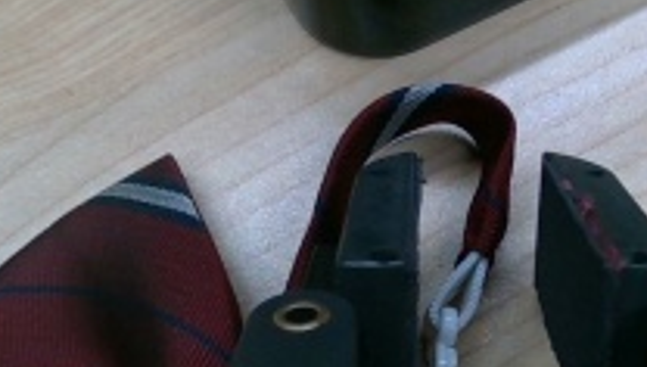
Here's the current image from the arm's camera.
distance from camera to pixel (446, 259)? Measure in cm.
Approx. 11.3 centimetres.
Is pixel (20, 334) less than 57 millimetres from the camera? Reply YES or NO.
NO.
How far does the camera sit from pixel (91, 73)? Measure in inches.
Approx. 5.4 inches.
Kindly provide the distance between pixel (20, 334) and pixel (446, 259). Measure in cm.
Approx. 6.7 centimetres.
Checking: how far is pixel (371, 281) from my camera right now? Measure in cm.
Approx. 7.2 centimetres.
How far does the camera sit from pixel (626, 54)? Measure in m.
Approx. 0.125 metres.
